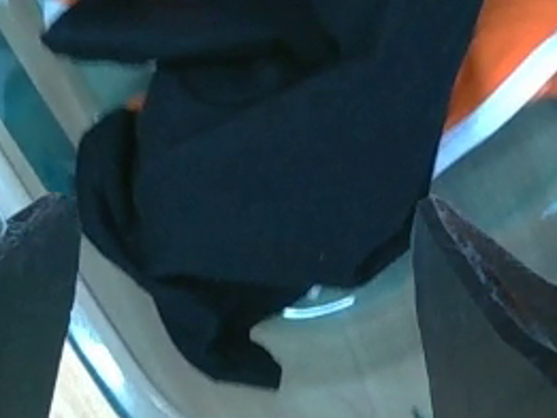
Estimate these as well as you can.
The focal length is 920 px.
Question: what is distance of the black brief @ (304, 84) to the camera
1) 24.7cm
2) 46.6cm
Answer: 1

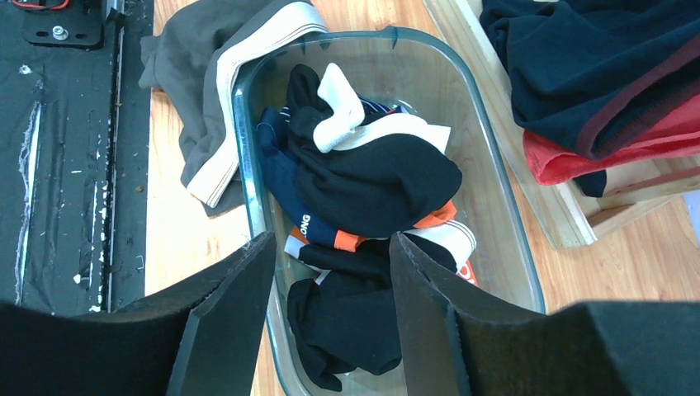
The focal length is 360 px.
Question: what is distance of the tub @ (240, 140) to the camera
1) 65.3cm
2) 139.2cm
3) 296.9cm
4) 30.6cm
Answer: 4

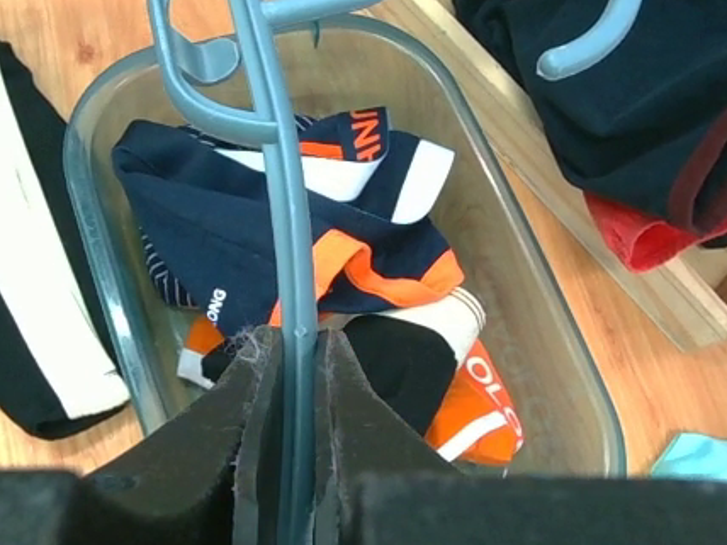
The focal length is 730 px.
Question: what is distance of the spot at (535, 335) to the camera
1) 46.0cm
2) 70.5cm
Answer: 1

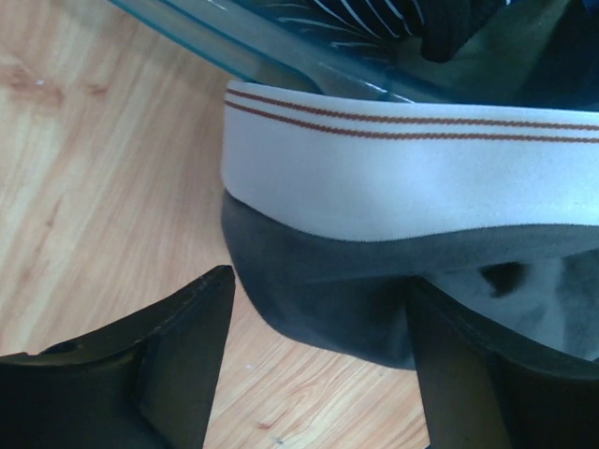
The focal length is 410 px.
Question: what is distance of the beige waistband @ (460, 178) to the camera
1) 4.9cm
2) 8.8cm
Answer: 2

